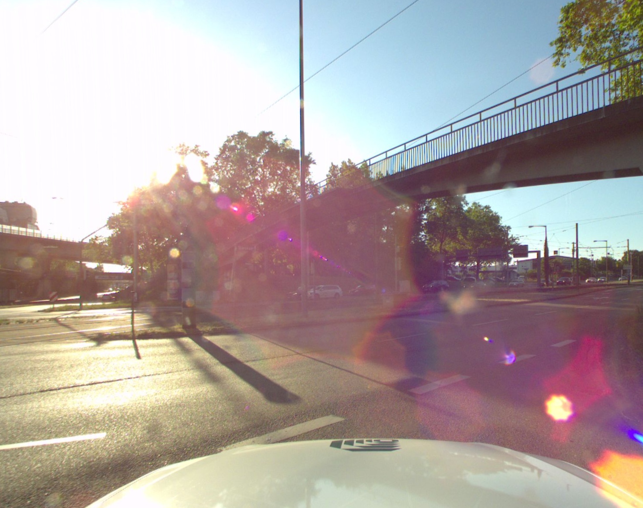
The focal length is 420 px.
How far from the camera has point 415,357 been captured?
27.7 ft

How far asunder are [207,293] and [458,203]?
48407 millimetres

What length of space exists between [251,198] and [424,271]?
3560 cm

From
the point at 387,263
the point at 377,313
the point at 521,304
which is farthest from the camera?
the point at 387,263

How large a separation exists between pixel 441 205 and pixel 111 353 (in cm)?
7347

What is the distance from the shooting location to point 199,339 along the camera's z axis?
11767 mm

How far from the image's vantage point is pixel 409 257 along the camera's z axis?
7547 centimetres

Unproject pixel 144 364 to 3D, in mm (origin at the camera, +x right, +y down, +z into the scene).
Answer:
(-3312, 2087, 8216)

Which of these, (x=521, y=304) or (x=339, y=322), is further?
(x=521, y=304)

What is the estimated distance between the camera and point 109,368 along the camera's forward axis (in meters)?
7.82

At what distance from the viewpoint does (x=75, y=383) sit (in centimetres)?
665

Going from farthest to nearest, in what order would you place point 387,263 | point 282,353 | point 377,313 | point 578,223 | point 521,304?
1. point 387,263
2. point 578,223
3. point 521,304
4. point 377,313
5. point 282,353

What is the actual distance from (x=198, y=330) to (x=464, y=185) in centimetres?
1159

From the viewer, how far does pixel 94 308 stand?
34.9 meters

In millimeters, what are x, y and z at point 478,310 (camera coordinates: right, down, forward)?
(8205, 2867, 20931)

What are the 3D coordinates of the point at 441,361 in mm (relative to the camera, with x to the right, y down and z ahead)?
(2357, 2075, 7893)

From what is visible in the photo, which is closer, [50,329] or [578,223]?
[50,329]

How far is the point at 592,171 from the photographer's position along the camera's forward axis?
12.1 m

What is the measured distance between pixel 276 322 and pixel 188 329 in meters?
2.85

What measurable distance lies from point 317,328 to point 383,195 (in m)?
10.8

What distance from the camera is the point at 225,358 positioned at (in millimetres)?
8914

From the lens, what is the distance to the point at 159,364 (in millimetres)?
8189

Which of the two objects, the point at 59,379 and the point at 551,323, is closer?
the point at 59,379
